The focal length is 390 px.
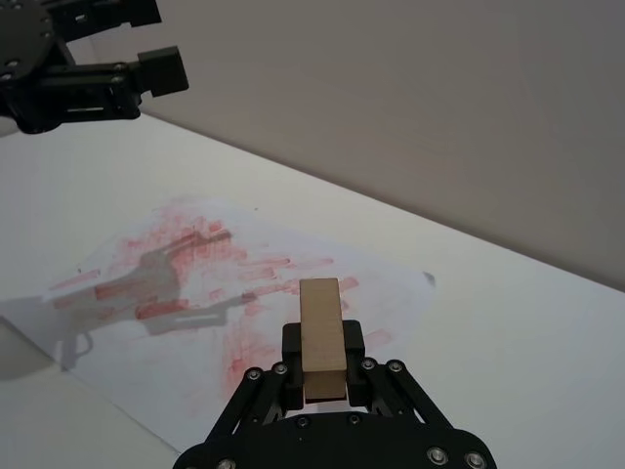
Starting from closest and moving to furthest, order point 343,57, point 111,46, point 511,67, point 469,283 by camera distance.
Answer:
point 511,67 → point 469,283 → point 343,57 → point 111,46

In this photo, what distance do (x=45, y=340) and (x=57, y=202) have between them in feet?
0.670

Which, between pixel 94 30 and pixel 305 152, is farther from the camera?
pixel 305 152

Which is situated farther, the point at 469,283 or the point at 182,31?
the point at 182,31

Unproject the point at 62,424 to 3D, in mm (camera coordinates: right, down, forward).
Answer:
(-159, 121, 242)

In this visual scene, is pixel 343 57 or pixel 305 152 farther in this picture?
pixel 305 152

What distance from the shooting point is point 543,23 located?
24.8 centimetres

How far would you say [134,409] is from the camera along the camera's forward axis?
0.808ft

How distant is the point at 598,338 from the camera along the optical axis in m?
0.273

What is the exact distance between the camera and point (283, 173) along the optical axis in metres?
0.466

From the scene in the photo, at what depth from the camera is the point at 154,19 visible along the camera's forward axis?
0.225 m

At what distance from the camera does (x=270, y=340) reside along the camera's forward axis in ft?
0.928

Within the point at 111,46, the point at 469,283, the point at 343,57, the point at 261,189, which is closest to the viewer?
the point at 469,283

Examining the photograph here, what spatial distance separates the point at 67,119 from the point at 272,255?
0.675ft

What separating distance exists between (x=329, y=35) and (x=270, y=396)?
0.327m

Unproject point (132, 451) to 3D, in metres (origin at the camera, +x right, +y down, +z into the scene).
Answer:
(-0.107, 0.130, 0.228)

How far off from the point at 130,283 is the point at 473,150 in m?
0.316

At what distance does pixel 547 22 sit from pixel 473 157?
110mm

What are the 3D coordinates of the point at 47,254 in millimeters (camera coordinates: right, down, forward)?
(-254, 19, 367)

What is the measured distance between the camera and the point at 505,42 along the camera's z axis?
0.267 meters

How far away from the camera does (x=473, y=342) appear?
0.913ft

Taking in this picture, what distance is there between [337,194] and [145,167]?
249 millimetres

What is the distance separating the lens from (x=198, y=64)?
495 mm
